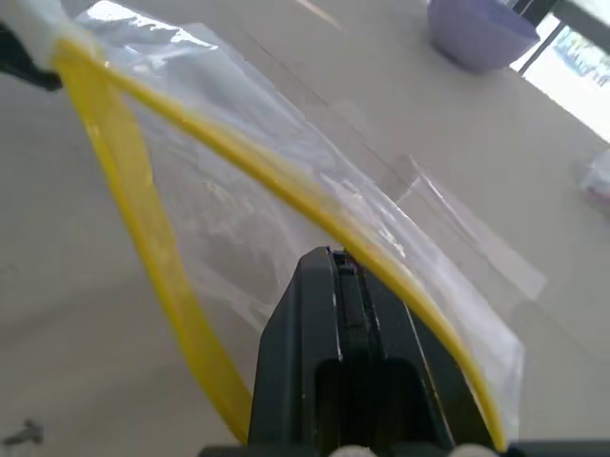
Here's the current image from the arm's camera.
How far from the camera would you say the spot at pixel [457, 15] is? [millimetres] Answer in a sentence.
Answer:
The spot at pixel [457, 15] has a depth from the camera of 394 millimetres.
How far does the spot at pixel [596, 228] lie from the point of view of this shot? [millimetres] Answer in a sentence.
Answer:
In camera coordinates, the spot at pixel [596, 228] has a depth of 305 millimetres.
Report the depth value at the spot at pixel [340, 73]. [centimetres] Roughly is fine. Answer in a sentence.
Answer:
Along the camera's viewing axis, the spot at pixel [340, 73] is 30 centimetres out.
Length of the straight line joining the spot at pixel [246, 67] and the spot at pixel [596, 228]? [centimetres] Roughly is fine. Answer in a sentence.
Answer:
A string stretched from the spot at pixel [246, 67] to the spot at pixel [596, 228] would measure 30 centimetres.
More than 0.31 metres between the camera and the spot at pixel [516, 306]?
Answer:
nope
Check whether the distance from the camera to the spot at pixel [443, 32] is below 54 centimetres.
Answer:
yep
